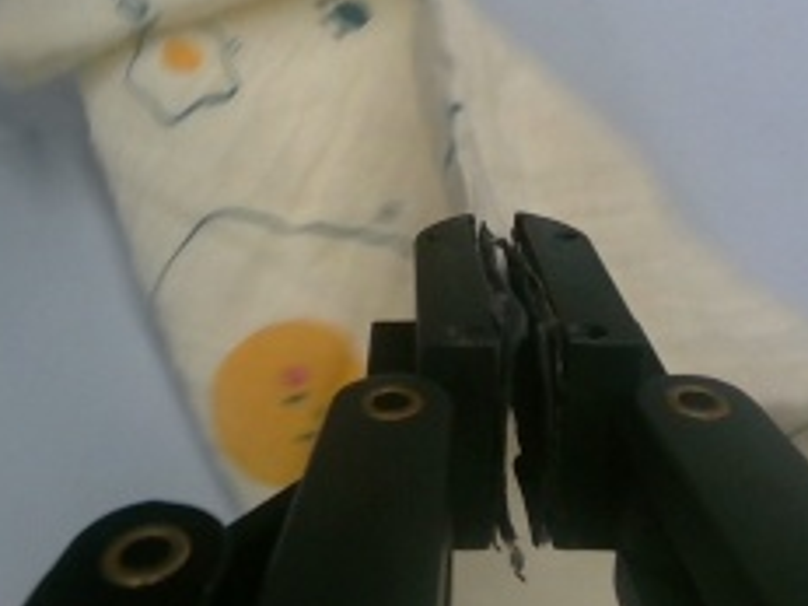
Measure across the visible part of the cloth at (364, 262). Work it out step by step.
Real size ≈ 12.6 cm
Endpoints: (198, 407), (562, 91)
Size in the image = √((562 − 198)² + (407 − 91)²) = 482 px
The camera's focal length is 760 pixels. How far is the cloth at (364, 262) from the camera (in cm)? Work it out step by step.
Distance from the camera = focal length × real size / size in the image = 760 × 12.6 / 482 = 19.9 cm
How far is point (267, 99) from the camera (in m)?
0.198
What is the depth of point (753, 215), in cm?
19.1
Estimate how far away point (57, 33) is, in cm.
19.0
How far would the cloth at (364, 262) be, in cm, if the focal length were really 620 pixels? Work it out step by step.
Distance from the camera = focal length × real size / size in the image = 620 × 12.6 / 482 = 16.2 cm
